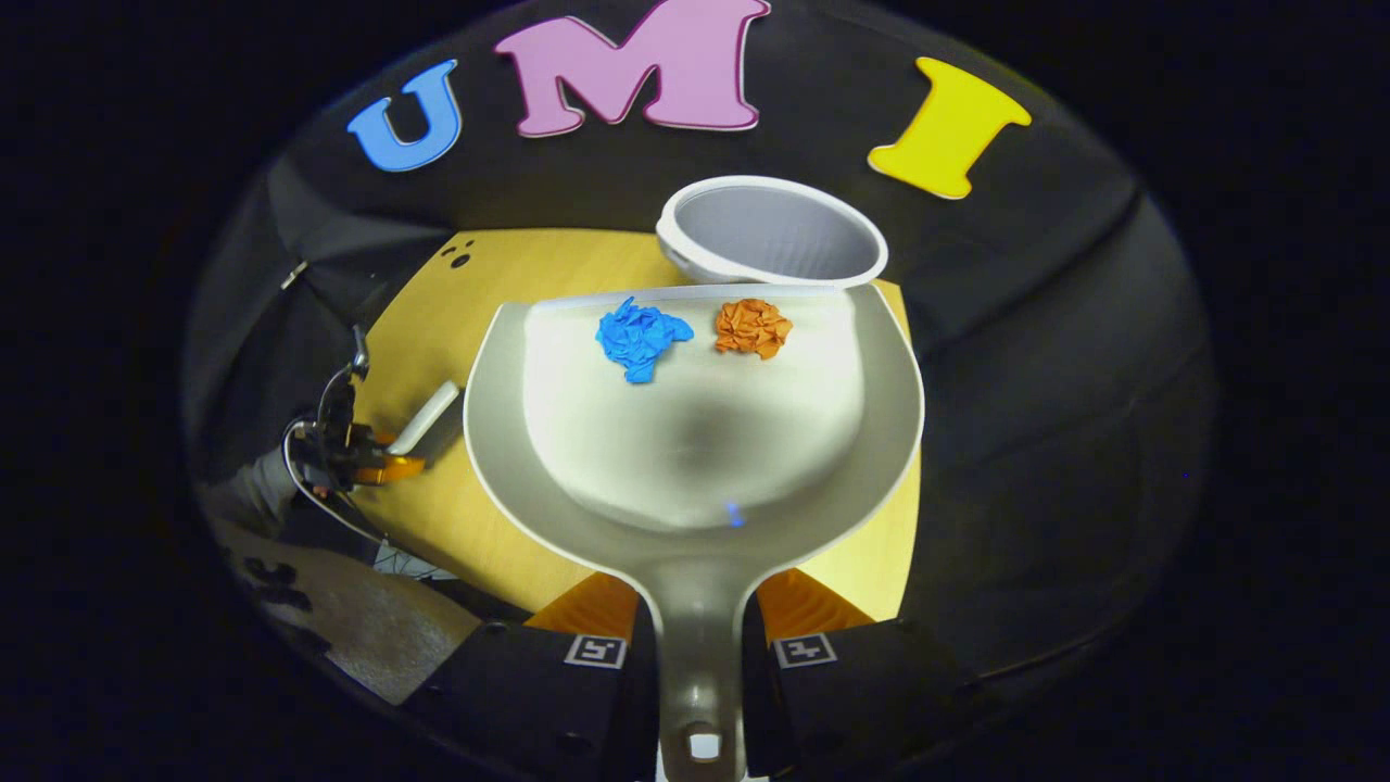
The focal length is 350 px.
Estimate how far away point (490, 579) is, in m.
0.217
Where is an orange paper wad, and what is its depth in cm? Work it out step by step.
Pixel: (753, 328)
Edges: (714, 321), (788, 333)
Size in the image = sqrt((788 - 714)**2 + (333 - 321)**2) = 75 px
True size ~ 3.9 cm
Depth = focal length * true size / size in the image = 350 * 3.9 / 75 = 18.2 cm
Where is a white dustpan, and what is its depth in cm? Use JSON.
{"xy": [695, 467], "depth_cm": 16.2}
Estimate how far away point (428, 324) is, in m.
0.400
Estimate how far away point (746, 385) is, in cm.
17.3
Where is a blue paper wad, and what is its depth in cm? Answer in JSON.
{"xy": [640, 338], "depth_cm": 17.2}
